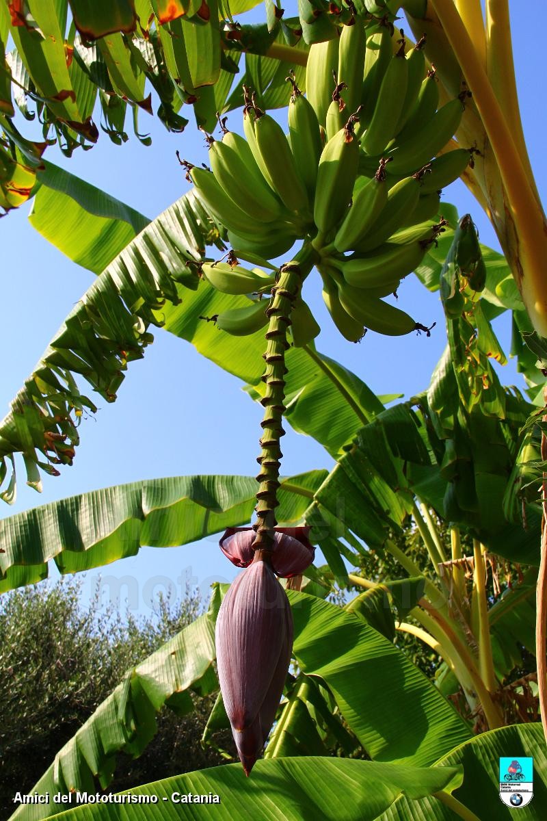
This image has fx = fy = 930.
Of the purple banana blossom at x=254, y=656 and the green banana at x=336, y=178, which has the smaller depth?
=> the purple banana blossom
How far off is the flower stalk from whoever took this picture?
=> 0.98 meters
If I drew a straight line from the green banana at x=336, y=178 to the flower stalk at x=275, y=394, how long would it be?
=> 0.37 meters
